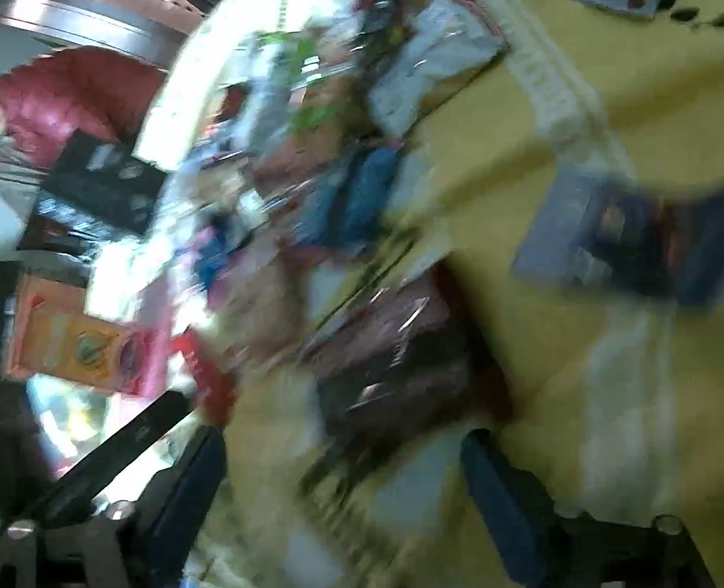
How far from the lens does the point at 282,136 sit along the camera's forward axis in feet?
0.685

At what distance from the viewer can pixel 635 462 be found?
0.242 feet

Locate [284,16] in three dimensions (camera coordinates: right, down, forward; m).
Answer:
(-0.096, -0.375, 0.406)

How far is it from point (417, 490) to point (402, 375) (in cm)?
4.3

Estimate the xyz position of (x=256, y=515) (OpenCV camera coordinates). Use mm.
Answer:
(-58, 122, 181)

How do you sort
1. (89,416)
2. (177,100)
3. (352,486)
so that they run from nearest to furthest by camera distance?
(352,486)
(89,416)
(177,100)

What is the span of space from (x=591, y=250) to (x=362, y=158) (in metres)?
0.117

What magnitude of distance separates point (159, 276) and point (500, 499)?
408mm

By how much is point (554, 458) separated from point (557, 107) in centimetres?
12.9

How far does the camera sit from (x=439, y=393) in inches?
4.67

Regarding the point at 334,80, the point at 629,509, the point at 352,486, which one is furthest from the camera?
the point at 334,80

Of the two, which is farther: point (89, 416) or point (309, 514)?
point (89, 416)

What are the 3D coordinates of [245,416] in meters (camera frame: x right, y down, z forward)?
(-0.072, 0.075, 0.219)

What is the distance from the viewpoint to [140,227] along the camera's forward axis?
386 mm

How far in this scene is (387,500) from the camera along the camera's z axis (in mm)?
129

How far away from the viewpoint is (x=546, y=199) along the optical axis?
121 mm

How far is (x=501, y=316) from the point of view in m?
0.123

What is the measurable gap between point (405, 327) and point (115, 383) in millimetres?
325

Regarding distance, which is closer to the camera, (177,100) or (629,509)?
(629,509)

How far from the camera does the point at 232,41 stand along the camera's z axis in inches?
21.44

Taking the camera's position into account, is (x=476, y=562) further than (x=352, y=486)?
No

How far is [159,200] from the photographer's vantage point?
1.316 ft

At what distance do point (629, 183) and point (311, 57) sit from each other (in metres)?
0.200
